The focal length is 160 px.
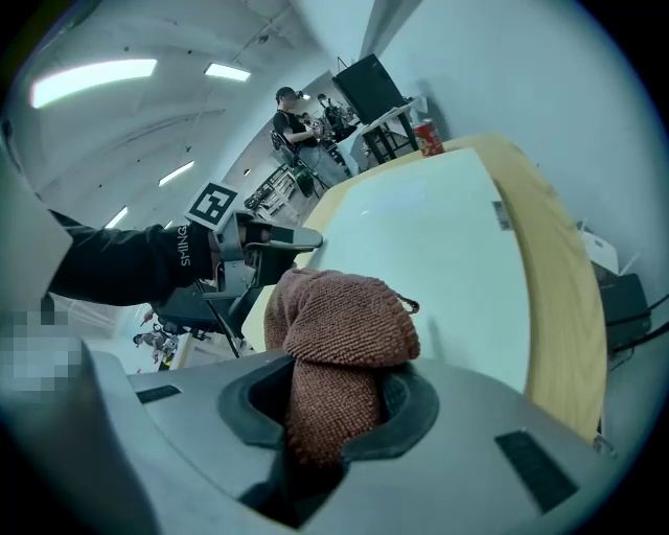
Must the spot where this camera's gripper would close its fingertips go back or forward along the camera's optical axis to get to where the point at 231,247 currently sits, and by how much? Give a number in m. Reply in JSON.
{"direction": "forward", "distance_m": 0.066}

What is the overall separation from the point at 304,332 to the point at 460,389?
7.9cm

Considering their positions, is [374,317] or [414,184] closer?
[374,317]

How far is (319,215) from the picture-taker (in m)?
0.507

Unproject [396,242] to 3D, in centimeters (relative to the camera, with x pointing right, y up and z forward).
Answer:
(6.6, 2.2, 15.8)

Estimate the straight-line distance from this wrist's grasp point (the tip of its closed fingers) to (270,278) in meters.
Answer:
0.169

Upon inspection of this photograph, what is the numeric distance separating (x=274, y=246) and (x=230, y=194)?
0.299ft

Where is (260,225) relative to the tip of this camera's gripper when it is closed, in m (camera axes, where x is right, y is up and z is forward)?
(-0.089, 0.105, 0.089)

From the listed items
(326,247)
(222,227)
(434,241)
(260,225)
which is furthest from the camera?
(326,247)

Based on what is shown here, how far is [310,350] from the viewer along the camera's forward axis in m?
0.067

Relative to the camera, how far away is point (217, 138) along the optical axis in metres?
3.065

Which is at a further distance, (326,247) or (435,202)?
(326,247)

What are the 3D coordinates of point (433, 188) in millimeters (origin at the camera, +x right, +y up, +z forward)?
(117, 89, 157)

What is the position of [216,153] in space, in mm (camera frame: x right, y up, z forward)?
(-3369, 3220, 3381)

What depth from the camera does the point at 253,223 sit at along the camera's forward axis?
0.629 ft

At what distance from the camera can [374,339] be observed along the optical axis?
63mm

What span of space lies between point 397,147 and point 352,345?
10.030ft

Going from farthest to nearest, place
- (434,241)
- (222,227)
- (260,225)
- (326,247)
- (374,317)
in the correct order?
(326,247) → (260,225) → (222,227) → (434,241) → (374,317)

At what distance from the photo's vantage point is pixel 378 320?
0.221ft

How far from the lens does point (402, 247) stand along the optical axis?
5.89 inches

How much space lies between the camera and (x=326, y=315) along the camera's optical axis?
0.239ft

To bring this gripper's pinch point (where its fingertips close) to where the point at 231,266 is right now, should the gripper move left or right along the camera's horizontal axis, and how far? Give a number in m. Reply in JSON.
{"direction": "left", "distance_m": 0.127}

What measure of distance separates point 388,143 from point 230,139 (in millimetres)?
4385

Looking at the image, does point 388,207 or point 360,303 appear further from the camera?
point 388,207

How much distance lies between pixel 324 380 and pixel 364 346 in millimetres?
25

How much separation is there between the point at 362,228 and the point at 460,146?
1.127 feet

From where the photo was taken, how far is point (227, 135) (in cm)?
311.5
